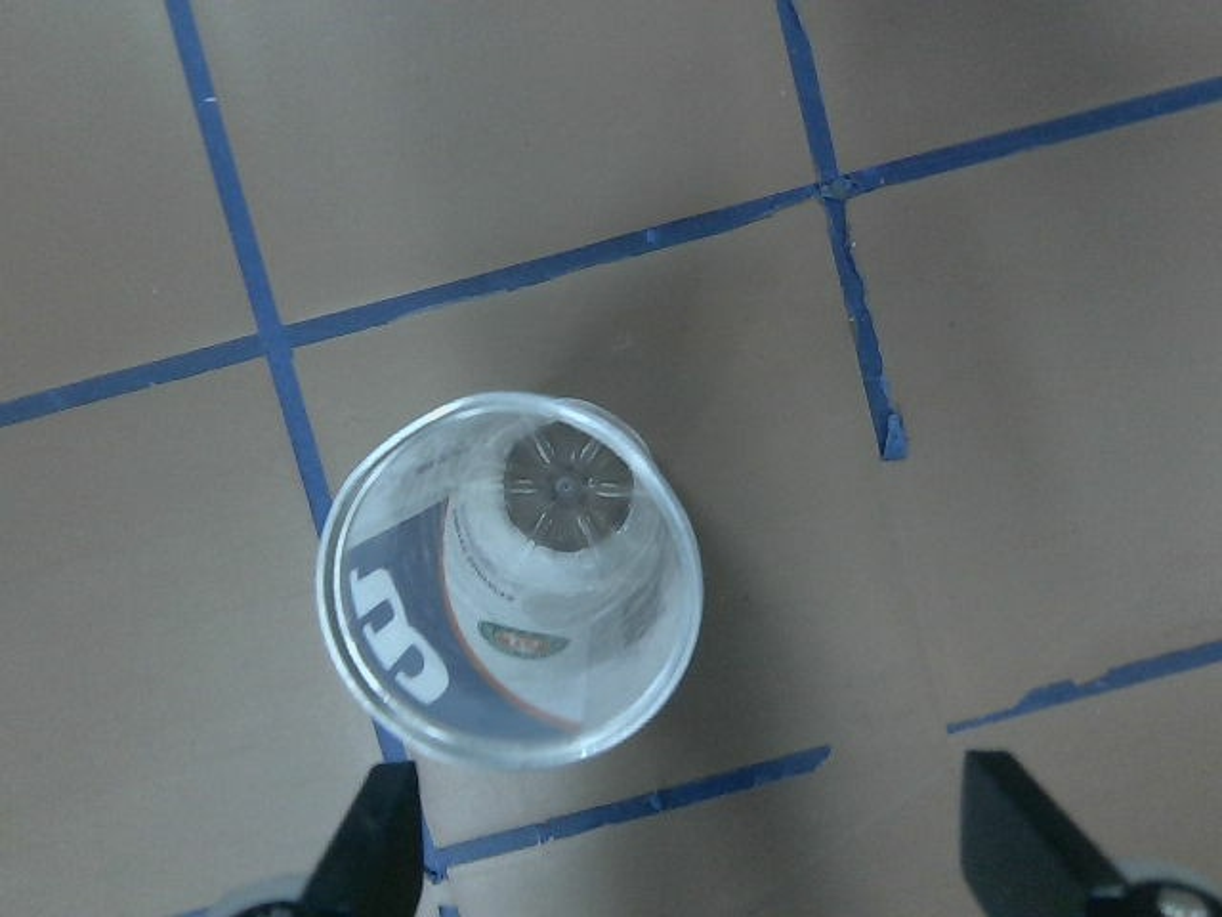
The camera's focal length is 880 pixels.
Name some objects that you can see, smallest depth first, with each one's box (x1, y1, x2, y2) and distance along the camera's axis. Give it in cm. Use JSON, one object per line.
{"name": "blue tape", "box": [775, 0, 840, 183], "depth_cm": 37.1}
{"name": "blue tape", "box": [821, 76, 1222, 199], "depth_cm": 37.4}
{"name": "blue tape", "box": [284, 185, 817, 348], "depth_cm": 37.5}
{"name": "blue tape", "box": [166, 0, 330, 531], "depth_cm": 37.7}
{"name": "blue tape", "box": [0, 336, 263, 428], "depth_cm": 37.8}
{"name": "blue tape", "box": [825, 201, 909, 460], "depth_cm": 38.2}
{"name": "blue tape", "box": [372, 720, 412, 762], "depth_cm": 39.1}
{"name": "blue tape", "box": [947, 640, 1222, 734], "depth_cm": 39.2}

